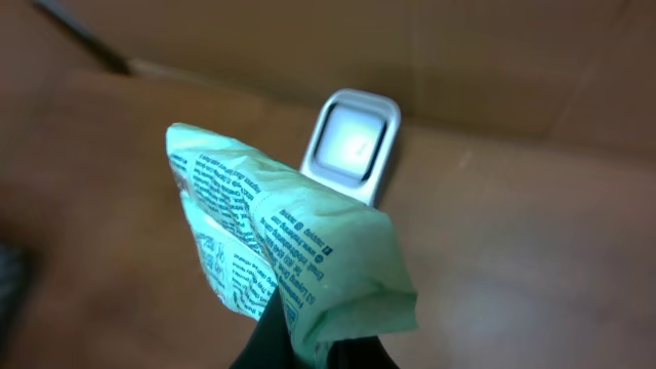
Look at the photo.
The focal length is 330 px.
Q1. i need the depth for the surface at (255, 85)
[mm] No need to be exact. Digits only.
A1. 539

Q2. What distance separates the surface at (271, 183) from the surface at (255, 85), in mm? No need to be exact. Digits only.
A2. 484

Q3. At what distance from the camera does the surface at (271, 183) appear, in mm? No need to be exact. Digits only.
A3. 92

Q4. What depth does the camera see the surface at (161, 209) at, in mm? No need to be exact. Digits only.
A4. 505

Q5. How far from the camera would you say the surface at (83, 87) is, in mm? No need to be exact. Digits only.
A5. 692

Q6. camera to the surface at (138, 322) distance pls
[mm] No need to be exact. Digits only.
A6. 445

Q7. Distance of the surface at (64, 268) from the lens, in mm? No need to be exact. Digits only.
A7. 524

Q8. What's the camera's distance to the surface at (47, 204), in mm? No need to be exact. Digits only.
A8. 592

